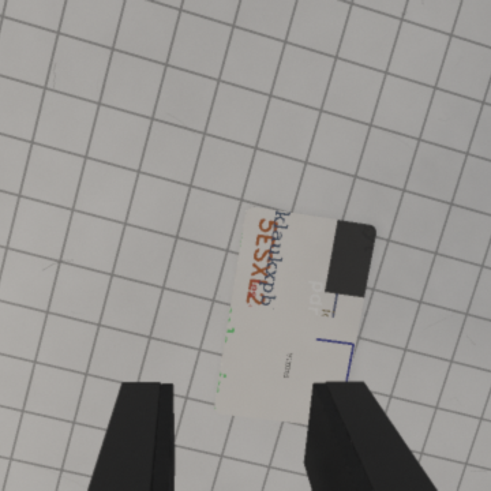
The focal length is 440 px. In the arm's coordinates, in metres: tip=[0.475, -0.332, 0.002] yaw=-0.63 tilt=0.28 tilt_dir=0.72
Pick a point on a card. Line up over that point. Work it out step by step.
Card: at (292, 313)
Where the gripper would land: (199, 310)
Offset right in the picture ≈ 0.037 m
Offset up in the picture ≈ -0.001 m
Picture right, in the arm's axes = (cos(yaw), sin(yaw)) = (cos(-0.63), sin(-0.63)) = (0.808, -0.589)
Picture up, in the arm's axes = (-sin(yaw), cos(yaw)) = (0.589, 0.808)
Move = offset right × picture right + offset up × picture up = 0.037 × (0.808, -0.589) + (-0.001) × (0.589, 0.808) = (0.029, -0.023) m
Target = tip + move = (0.475, -0.332) + (0.029, -0.023) = (0.504, -0.355) m
Length of the move = √(0.029² + (-0.023)²) = 0.037 m
Lined up to begin with (within 0.02 m)? 0.037 ≥ 0.02, so no
